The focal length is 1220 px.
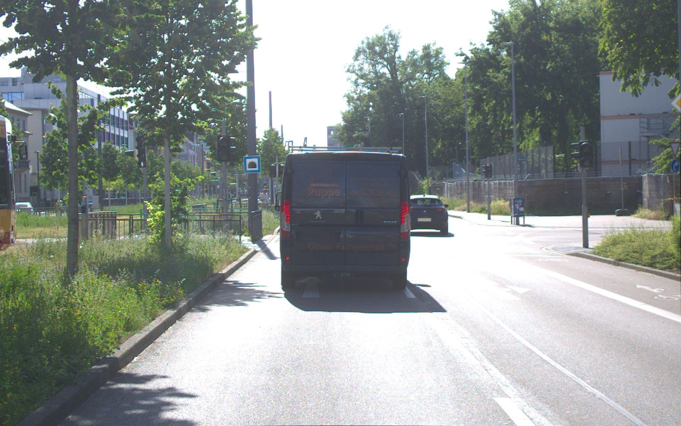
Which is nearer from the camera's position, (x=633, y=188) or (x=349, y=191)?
(x=349, y=191)

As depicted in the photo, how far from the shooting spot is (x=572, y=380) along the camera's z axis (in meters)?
10.0

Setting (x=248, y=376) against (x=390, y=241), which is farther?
(x=390, y=241)

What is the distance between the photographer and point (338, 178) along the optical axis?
18.2m

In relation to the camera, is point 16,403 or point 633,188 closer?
point 16,403

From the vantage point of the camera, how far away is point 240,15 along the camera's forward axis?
25.3 metres

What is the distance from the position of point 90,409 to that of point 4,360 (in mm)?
1433

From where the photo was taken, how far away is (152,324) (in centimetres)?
1272

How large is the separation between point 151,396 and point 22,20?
7819 mm

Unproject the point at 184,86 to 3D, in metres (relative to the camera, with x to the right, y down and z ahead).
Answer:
(-3.13, -2.48, 24.84)

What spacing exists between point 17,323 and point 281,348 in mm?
2547

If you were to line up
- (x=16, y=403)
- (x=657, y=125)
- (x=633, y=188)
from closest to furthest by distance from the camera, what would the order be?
(x=16, y=403), (x=633, y=188), (x=657, y=125)

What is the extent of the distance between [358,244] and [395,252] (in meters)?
0.57

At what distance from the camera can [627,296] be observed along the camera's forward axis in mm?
18527

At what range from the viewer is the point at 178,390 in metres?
9.36

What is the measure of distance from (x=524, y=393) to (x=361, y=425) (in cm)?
175

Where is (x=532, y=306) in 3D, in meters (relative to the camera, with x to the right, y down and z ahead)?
(2.70, 1.36, 16.88)

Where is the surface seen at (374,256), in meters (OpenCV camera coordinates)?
(0.54, 0.72, 18.19)

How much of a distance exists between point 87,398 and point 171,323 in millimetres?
4576

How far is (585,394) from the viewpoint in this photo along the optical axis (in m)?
9.30

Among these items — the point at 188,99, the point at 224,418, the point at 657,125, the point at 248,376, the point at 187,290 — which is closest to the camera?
the point at 224,418

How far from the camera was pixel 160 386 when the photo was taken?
9.55 metres

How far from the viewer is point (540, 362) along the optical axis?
11.0 m
